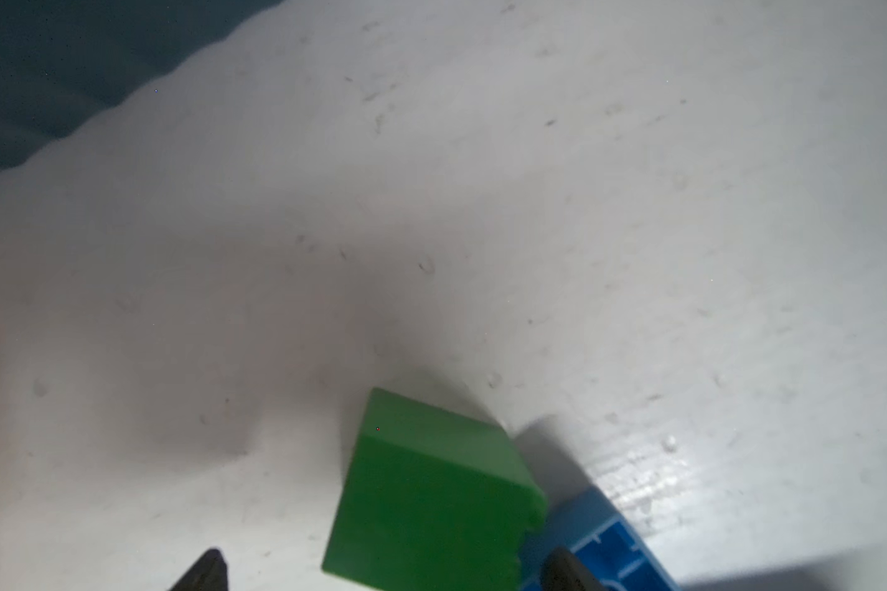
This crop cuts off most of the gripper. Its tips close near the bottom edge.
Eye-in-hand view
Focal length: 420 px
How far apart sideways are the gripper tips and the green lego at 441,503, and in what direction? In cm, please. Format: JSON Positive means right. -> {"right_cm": 1.3}
